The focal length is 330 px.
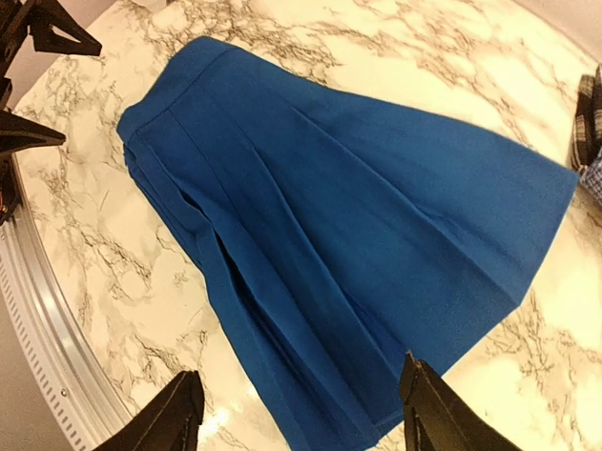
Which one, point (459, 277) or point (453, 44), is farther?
point (453, 44)

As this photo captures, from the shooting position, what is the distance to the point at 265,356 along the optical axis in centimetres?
24.3

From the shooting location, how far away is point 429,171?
0.27m

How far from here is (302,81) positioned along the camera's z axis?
31.5cm

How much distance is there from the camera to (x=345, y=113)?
29.4cm

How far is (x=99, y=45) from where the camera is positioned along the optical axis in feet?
0.73

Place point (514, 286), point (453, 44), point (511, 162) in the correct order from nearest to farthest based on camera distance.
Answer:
1. point (514, 286)
2. point (511, 162)
3. point (453, 44)

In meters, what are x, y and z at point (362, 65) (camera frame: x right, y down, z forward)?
(0.068, -0.175, 0.327)

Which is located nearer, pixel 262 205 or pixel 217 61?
pixel 262 205

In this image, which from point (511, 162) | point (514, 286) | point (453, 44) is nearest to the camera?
point (514, 286)

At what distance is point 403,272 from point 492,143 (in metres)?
0.15

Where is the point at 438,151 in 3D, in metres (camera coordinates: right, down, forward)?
(0.122, -0.065, 0.269)

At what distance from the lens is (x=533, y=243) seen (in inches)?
9.30

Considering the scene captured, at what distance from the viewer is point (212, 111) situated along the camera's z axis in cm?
32.5

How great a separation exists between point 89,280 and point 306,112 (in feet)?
0.99

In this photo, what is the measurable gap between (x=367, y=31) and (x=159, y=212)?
31.3 cm

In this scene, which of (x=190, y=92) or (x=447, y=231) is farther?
(x=190, y=92)

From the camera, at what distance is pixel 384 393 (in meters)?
0.23

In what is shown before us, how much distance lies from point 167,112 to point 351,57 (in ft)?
0.71

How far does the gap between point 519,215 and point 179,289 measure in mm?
318

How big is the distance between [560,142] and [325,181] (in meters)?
0.26

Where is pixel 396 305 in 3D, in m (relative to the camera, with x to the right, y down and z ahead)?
(0.075, 0.063, 0.247)

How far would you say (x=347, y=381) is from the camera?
0.768ft
